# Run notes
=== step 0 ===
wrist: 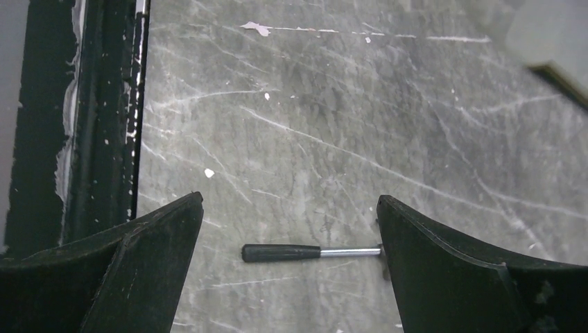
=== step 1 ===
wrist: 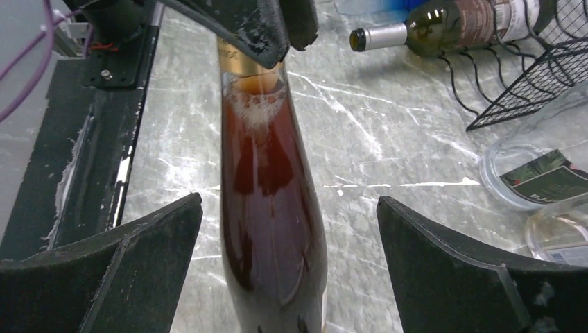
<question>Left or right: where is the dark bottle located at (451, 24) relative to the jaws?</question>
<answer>right</answer>
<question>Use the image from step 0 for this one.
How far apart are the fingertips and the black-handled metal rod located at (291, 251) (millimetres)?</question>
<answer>177 millimetres</answer>
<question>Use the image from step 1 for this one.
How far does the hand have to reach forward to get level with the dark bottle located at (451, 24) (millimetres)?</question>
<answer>301 millimetres</answer>
